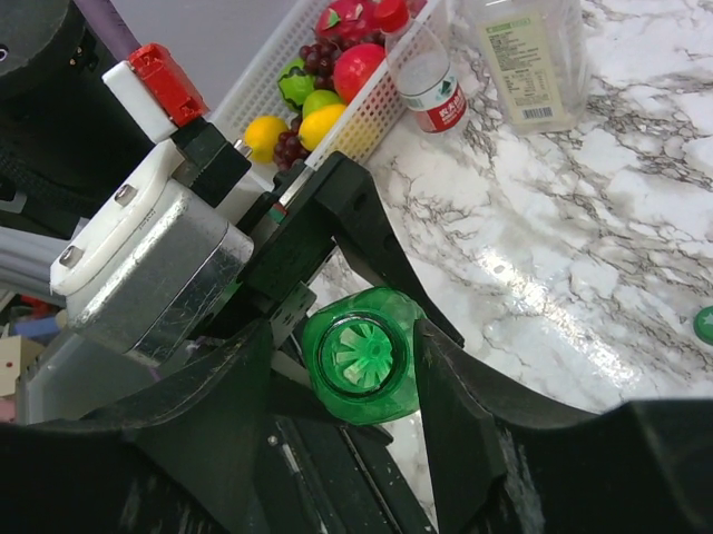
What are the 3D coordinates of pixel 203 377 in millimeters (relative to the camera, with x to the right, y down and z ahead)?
(-33, 23, 93)

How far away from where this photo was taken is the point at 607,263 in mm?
393

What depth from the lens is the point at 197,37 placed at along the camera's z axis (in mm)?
633

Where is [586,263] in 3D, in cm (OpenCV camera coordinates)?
(21.0, -0.6, 40.3)

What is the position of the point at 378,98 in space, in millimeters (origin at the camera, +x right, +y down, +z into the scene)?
(23, -207, 527)

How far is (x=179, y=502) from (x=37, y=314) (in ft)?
7.863

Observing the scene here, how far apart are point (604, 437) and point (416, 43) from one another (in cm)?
46.8

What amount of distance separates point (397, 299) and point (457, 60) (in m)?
0.512

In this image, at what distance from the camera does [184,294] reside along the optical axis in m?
0.106

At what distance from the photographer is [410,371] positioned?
0.550 feet

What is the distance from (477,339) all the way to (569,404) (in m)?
0.099

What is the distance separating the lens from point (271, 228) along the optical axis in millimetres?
159

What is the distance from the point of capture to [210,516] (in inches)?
3.37

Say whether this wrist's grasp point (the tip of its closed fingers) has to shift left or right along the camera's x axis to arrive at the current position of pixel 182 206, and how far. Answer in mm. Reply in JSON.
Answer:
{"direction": "left", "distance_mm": 34}

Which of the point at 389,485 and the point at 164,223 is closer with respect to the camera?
the point at 164,223

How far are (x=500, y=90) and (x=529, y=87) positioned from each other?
0.092 ft

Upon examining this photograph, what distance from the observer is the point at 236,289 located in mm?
168

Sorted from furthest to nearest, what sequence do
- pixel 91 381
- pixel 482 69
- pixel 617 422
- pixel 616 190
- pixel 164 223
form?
pixel 91 381, pixel 482 69, pixel 616 190, pixel 164 223, pixel 617 422

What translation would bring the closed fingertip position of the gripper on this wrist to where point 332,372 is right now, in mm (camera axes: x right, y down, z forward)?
(-4, 21, 23)

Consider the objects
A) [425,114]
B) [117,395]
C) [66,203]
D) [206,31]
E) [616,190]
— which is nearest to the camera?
[66,203]

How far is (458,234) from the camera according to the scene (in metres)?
0.485

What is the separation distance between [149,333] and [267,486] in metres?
0.452

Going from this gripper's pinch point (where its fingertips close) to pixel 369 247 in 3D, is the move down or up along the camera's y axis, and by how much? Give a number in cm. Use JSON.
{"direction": "up", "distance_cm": 2.9}

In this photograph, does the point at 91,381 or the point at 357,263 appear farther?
the point at 91,381

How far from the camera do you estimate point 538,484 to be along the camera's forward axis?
0.178 feet

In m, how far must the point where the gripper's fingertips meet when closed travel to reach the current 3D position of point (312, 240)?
0.050
